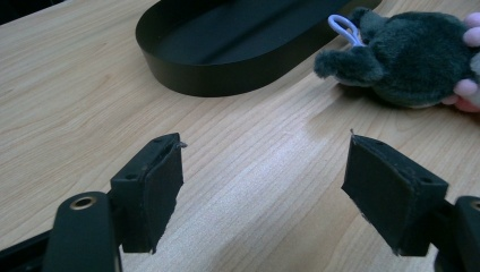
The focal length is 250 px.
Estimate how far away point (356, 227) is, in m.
0.126
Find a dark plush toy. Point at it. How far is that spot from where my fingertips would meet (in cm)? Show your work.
Where the fingertips would meet: at (261, 152), depth ≈ 11.4 cm
Dark plush toy: at (410, 62), depth ≈ 14.4 cm
Ahead = object depth - fingertip depth = 14.4 - 11.4 = 3.0 cm
Right of the fingertips ≈ 9.1 cm
Down from the fingertips ≈ -5.1 cm
Straight-line distance = √(ahead² + right² + down²) = √(3.0² + 9.1² + (-5.1)²) = 10.9 cm
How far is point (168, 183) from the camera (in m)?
0.085
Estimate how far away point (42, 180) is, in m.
0.165
